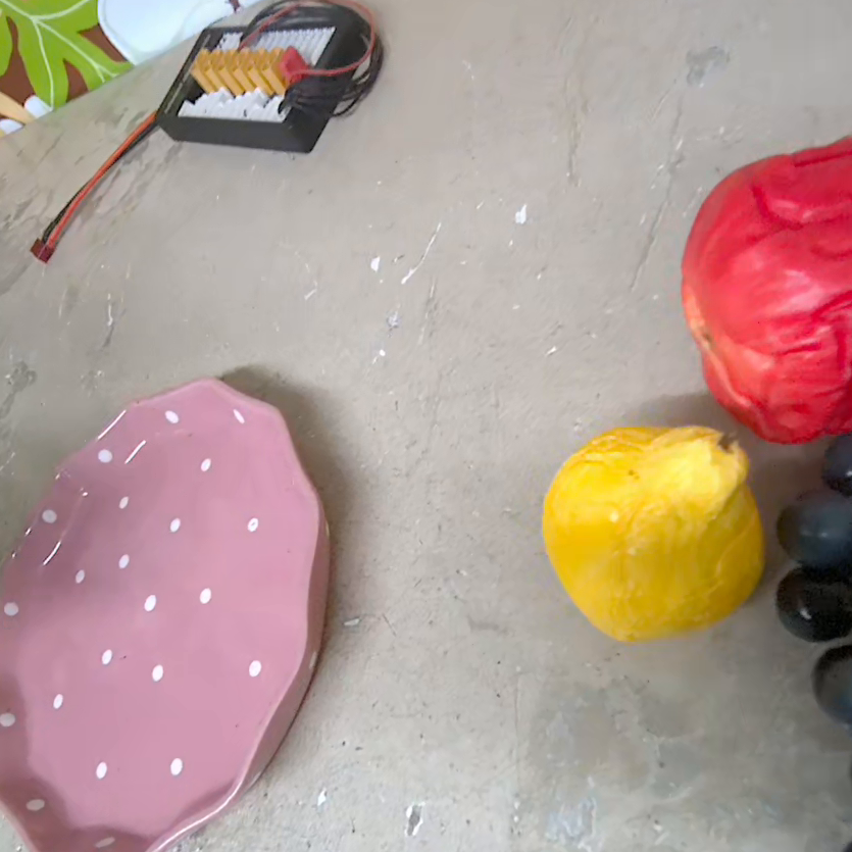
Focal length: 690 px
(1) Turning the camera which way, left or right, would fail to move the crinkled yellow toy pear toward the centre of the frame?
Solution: left
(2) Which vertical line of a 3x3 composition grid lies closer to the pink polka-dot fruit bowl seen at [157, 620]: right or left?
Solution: left
